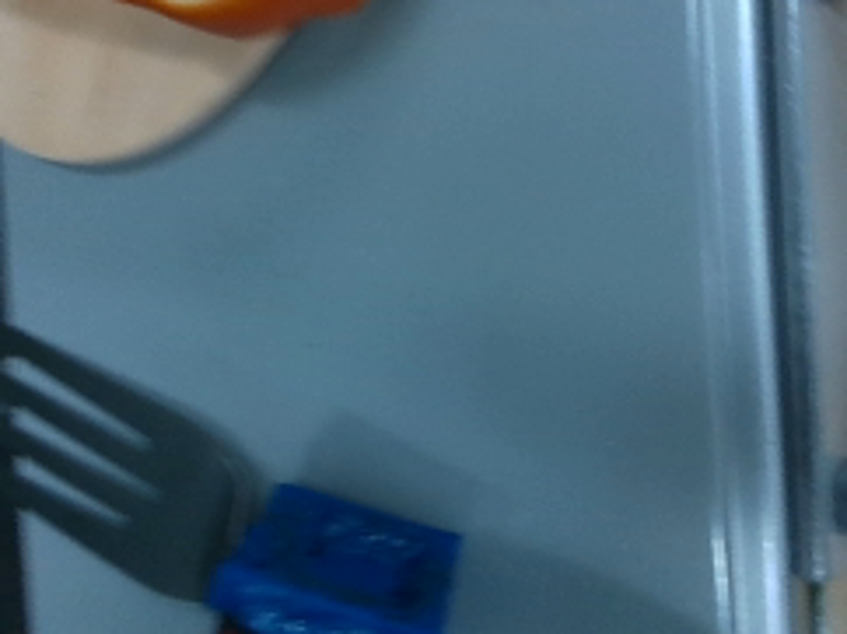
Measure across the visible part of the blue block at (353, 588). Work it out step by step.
Real span: about 3.9 cm
Opposite edges: (235, 551), (442, 616)
Span in the image = sqrt((442 - 235)^2 + (616 - 551)^2) = 217 px
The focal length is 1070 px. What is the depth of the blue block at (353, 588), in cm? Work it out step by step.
Depth = focal length * real span / span in the image = 1070 * 3.9 / 217 = 19.2 cm
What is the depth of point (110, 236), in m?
0.25
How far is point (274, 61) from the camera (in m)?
0.23
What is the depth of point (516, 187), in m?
0.21
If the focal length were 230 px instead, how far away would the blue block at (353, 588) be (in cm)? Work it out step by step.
Depth = focal length * real span / span in the image = 230 * 3.9 / 217 = 4.1 cm
